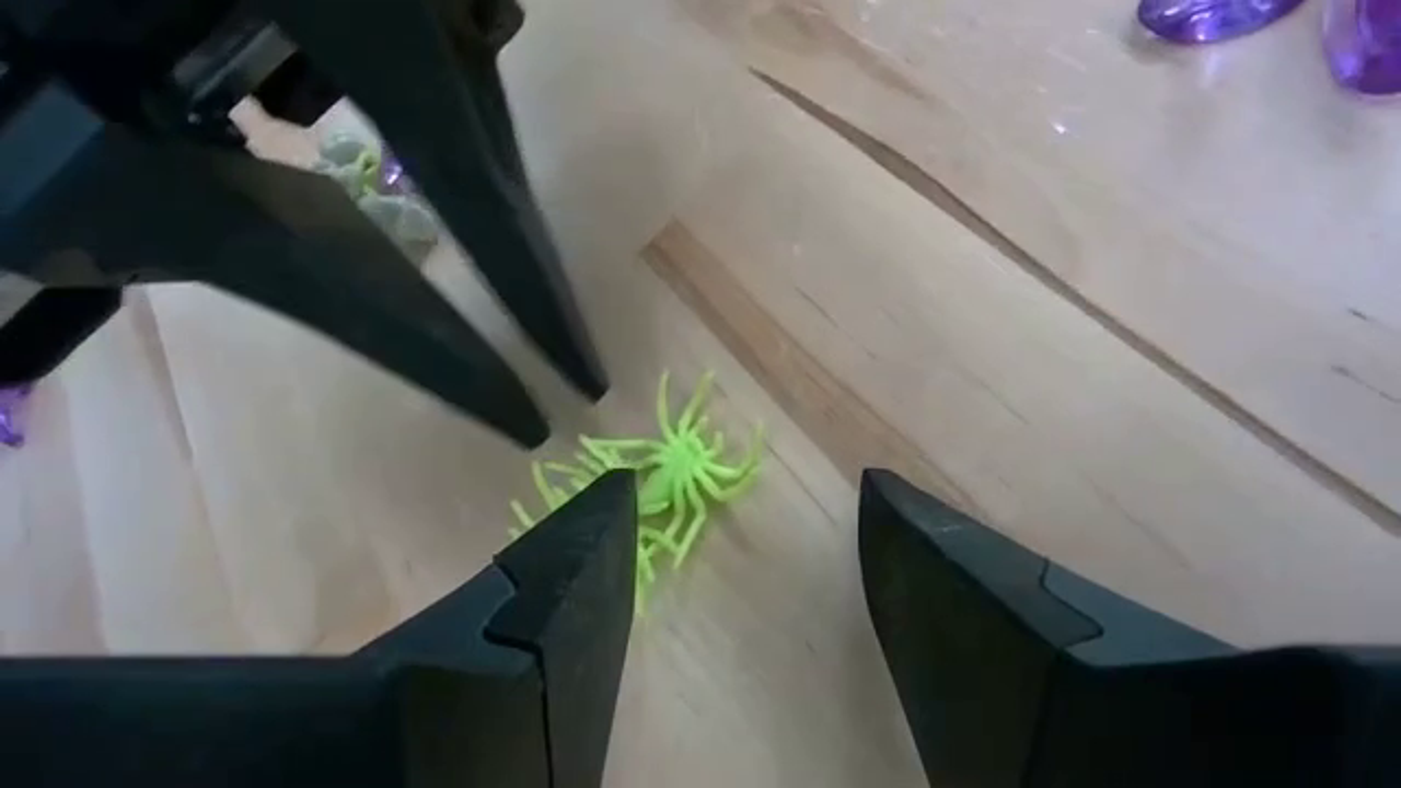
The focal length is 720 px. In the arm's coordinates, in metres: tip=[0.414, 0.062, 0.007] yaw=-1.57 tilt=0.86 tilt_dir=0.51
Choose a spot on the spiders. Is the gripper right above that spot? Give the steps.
Spiders: at (668, 465)
Where the gripper would land: (789, 521)
Gap right in the picture ≈ -0.022 m
Gap up in the picture ≈ 0.012 m
Picture right, in the arm's axes = (cos(yaw), sin(yaw)) = (cos(-1.57), sin(-1.57)) = (0.001, -1.000)
Picture up, in the arm's axes = (-sin(yaw), cos(yaw)) = (1.000, 0.001)
Move = gap right × picture right + gap up × picture up = -0.022 × (0.001, -1.000) + 0.012 × (1.000, 0.001) = (0.012, 0.022) m
Target = tip + move = (0.414, 0.062) + (0.012, 0.022) = (0.426, 0.084) m
Length of the move = √(0.012² + 0.022²) = 0.025 m
Lined up (within 0.02 m)? 0.025 ≥ 0.02, so no
